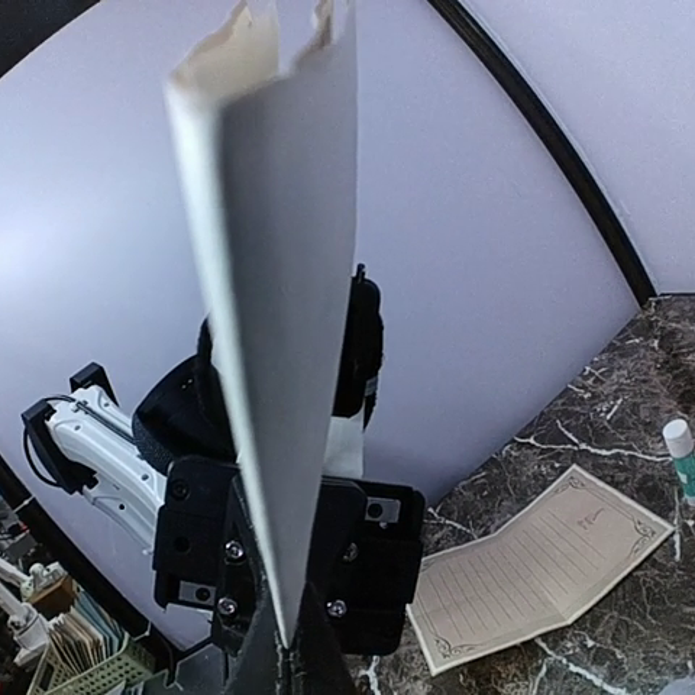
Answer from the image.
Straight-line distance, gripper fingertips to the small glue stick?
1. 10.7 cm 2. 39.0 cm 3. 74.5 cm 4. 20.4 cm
2
